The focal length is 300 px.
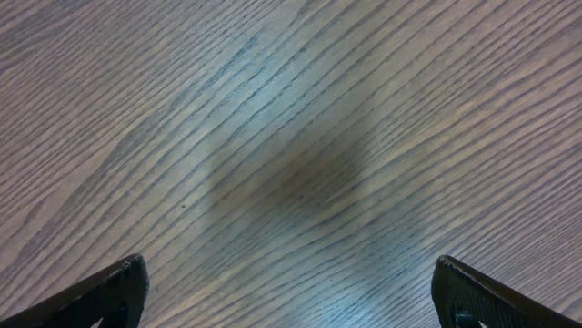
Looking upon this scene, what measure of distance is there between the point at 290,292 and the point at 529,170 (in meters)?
0.19

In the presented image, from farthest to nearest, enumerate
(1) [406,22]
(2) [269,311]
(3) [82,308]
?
(2) [269,311]
(1) [406,22]
(3) [82,308]

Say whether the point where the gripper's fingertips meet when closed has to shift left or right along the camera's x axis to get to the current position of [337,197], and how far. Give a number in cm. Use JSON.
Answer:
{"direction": "right", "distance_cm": 3.5}

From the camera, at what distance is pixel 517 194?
0.21 m

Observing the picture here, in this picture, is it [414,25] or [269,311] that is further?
[269,311]

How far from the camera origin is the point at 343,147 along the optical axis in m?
0.20

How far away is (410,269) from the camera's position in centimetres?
21.3

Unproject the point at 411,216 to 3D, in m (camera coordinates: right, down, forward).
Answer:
(0.087, 0.038, 0.208)

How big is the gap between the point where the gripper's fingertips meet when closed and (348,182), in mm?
120

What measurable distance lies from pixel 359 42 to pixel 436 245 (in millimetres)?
152

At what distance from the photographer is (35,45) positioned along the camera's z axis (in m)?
0.20

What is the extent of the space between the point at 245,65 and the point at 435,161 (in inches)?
5.72

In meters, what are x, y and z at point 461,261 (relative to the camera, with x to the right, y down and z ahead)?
(0.125, 0.071, 0.212)

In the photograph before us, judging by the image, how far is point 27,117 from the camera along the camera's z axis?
7.90 inches

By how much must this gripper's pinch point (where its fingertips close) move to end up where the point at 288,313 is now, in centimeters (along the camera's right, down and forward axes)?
(0.0, 7.7, 12.2)

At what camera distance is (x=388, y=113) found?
20.0cm

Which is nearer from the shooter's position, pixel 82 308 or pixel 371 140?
pixel 82 308

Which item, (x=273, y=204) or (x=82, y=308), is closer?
(x=82, y=308)

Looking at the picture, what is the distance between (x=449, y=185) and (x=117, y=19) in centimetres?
25.2

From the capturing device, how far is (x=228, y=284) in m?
0.21

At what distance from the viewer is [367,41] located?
19.5cm

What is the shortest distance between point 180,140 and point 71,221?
0.10 meters

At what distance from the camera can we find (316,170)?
204 millimetres

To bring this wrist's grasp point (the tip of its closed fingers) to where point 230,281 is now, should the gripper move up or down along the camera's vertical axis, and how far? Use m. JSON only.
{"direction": "down", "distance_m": 0.052}

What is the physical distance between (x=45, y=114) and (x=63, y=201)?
6.2 cm

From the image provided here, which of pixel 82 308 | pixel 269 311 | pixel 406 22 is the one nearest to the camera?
pixel 82 308

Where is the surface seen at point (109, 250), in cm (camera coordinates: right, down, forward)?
(-12.9, 6.3, 21.2)
